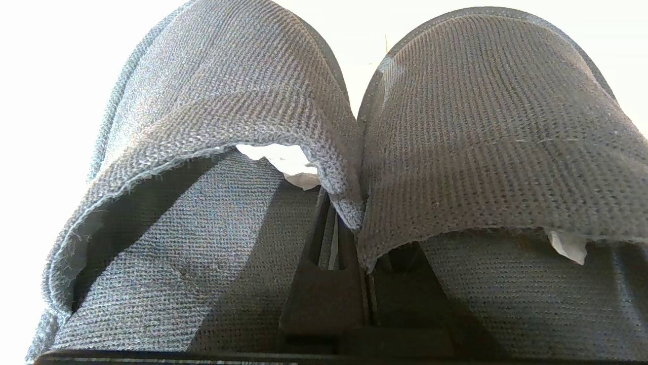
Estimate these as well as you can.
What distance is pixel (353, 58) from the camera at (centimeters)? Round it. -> 46 centimeters
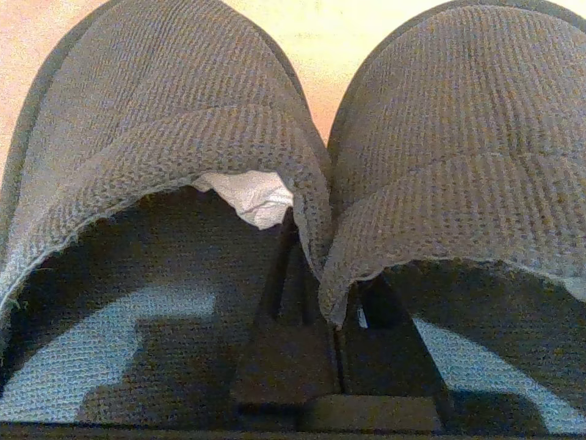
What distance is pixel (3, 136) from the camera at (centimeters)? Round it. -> 19 centimeters
